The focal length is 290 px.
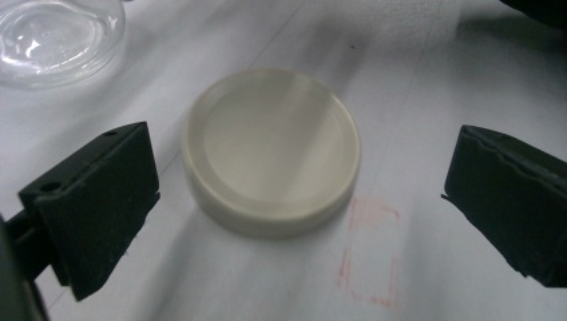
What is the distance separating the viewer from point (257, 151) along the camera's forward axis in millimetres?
131

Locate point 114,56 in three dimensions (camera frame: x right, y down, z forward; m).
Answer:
(-0.095, -0.058, 0.161)

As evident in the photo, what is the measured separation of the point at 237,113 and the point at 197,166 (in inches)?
1.33

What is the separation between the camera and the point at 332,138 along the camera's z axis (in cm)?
13.9

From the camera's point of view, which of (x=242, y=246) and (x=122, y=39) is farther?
(x=122, y=39)

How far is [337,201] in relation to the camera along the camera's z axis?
0.417 feet

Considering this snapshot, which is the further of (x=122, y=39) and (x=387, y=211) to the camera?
(x=122, y=39)

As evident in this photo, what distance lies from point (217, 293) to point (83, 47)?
151mm

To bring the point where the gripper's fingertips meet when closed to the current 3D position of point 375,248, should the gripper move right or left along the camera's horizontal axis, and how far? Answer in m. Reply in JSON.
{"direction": "right", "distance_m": 0.037}

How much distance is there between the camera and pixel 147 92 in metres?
0.153

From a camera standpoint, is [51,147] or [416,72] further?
[416,72]

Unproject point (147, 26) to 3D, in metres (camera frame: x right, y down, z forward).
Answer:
(-0.083, -0.082, 0.176)

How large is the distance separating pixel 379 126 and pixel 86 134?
15.2 cm

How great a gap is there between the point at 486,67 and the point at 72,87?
0.864ft

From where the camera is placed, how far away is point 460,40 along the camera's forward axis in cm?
21.8

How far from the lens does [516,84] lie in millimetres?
205

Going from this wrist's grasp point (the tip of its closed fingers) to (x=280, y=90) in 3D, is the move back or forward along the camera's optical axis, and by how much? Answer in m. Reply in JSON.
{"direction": "forward", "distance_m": 0.039}

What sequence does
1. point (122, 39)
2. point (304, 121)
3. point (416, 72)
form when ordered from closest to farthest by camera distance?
point (304, 121) < point (122, 39) < point (416, 72)

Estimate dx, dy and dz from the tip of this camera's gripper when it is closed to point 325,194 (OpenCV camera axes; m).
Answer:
(0.013, 0.019, 0.018)

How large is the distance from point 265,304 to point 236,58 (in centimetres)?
13.5

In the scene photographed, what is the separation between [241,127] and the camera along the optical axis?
0.443 ft

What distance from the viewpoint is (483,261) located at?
0.138 meters

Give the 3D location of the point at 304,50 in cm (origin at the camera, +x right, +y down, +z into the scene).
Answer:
(1.3, -7.1, 18.6)

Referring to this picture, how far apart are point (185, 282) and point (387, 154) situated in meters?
0.117

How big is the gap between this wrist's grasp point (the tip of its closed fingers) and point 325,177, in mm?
29

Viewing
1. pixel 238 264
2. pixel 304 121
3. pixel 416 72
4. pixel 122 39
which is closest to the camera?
pixel 238 264

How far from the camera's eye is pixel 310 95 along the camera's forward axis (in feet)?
0.485
